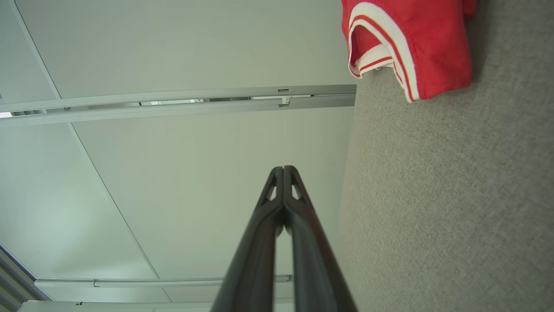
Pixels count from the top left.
[request] depth of the spot at <507, 293>
Measure in centimeters. A rough figure will do.
[reply] about 10 centimetres
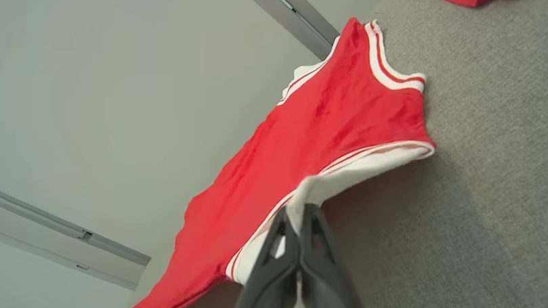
[request] depth of the spot at <388, 265>
Measure in centimeters. A rough figure will do.
[reply] about 18 centimetres
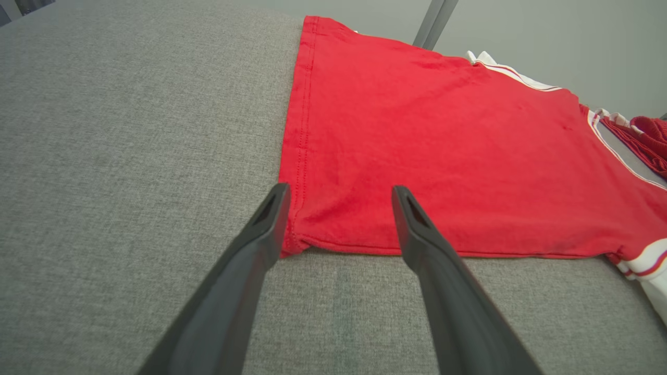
[request] depth of the spot at <513, 267>
Measure in centimeters. A rough figure will do.
[reply] about 16 centimetres
